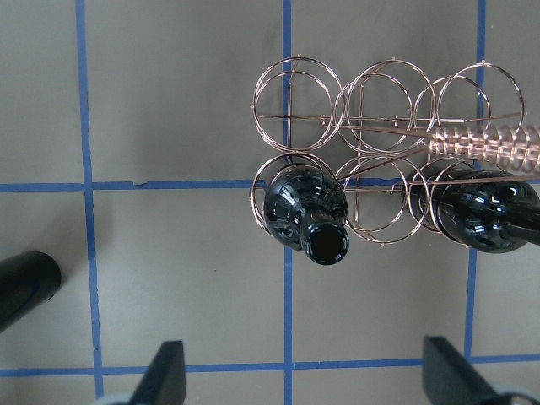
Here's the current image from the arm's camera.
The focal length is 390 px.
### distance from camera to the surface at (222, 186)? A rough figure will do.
Roughly 48 cm

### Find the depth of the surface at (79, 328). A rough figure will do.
Roughly 50 cm

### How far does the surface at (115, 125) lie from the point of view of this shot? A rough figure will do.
Roughly 47 cm

